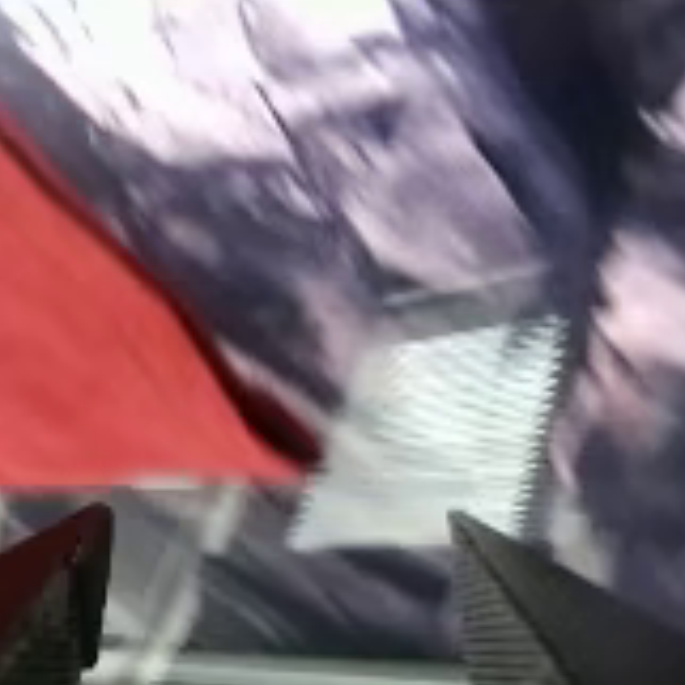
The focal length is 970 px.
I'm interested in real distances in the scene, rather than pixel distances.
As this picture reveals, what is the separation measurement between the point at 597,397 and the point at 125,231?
3.79 inches

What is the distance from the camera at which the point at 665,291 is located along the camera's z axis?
0.541 ft

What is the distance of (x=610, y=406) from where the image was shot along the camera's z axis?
0.613 feet

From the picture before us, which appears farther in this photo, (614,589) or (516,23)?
(614,589)

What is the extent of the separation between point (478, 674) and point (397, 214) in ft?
0.251

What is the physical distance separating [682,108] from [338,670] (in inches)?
8.32

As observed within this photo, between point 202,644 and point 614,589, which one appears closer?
point 614,589

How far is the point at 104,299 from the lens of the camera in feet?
0.686

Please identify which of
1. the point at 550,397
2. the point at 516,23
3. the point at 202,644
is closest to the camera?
the point at 516,23

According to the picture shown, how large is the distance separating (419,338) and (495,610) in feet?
0.202

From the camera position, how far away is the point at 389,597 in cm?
26.2

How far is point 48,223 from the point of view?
0.647 ft

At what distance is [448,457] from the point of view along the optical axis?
0.212m

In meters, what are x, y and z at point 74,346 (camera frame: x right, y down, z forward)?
(-0.063, 0.001, 0.225)

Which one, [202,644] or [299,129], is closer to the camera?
[299,129]

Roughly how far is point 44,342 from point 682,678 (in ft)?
0.543

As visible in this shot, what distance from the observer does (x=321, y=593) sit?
0.894ft

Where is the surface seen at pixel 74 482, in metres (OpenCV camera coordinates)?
(-0.076, 0.040, 0.270)

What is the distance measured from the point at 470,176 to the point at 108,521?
0.080m

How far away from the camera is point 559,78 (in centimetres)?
14.5

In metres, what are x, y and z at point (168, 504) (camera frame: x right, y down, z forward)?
(-0.048, 0.044, 0.264)

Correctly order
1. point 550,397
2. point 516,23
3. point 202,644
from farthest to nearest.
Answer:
point 202,644 > point 550,397 > point 516,23

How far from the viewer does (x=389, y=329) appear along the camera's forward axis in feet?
0.624
